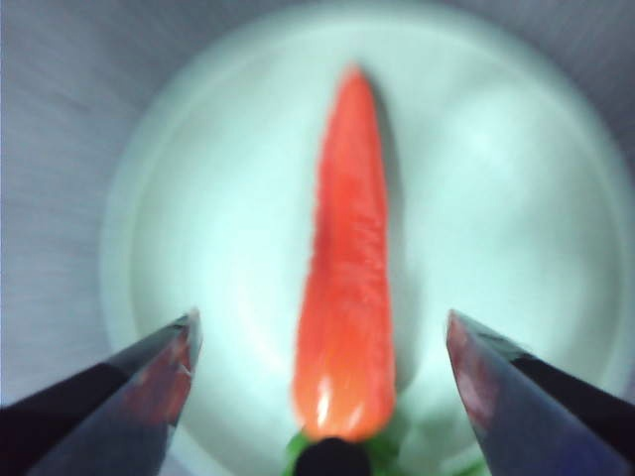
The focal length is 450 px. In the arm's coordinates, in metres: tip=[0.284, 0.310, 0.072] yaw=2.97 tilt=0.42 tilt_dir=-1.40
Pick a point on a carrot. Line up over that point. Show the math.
Carrot: at (344, 354)
Going straight down, the gripper lands at: (335, 309)
Gap right in the picture ≈ 0.004 m
Gap up in the picture ≈ -0.016 m
Picture right, in the arm's axes = (cos(yaw), sin(yaw)) = (cos(2.97), sin(2.97)) = (-0.985, 0.171)
Picture up, in the arm's axes = (-sin(yaw), cos(yaw)) = (-0.171, -0.985)
Move = gap right * picture right + gap up * picture up = 0.004 * (-0.985, 0.171) + (-0.016) * (-0.171, -0.985) = (-0.001, 0.016) m
New position = tip + move = (0.284, 0.310) + (-0.001, 0.016) = (0.283, 0.326) m
Distance to move = sqrt((-0.001)^2 + 0.016^2) = 0.016 m
Lined up already (within 0.02 m)? 0.016 < 0.02, so yes
